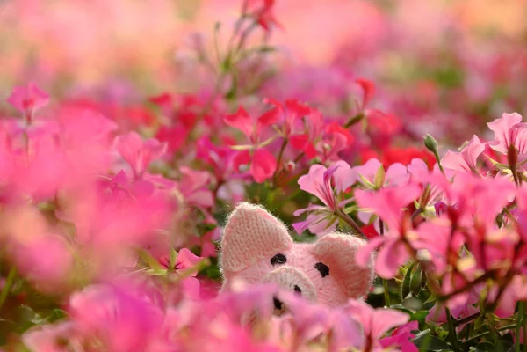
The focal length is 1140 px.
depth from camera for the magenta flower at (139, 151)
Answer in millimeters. 824
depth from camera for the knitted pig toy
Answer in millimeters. 738
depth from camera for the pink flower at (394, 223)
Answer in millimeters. 621
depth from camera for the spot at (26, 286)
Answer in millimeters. 751
